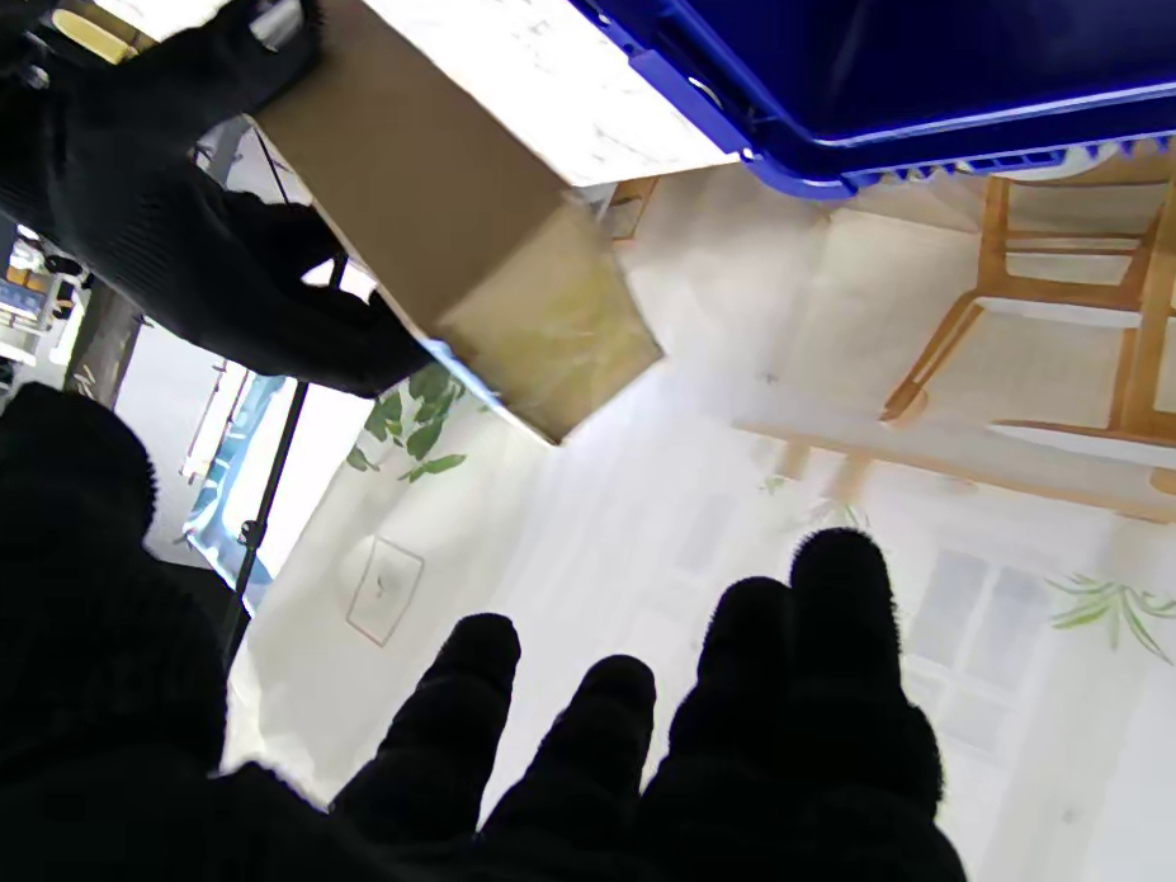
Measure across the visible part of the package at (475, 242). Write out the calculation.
True span ~ 11.6 cm
Endpoints: (323, 58), (607, 400)
Span in pixels = sqrt((607 - 323)**2 + (400 - 58)**2) = 445 px
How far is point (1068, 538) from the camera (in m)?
0.536
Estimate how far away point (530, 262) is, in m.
0.144
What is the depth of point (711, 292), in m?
0.770
